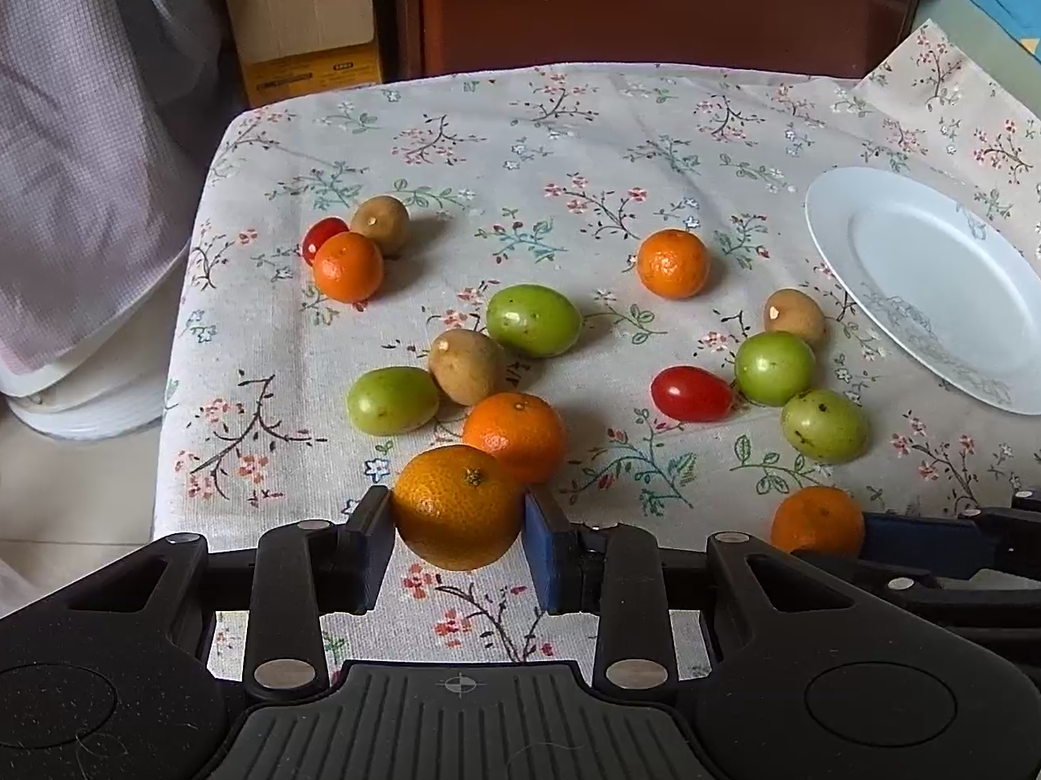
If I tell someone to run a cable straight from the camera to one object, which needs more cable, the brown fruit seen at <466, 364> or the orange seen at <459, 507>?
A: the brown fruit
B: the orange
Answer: A
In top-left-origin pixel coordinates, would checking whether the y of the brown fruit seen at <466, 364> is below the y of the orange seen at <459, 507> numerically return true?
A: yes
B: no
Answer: A
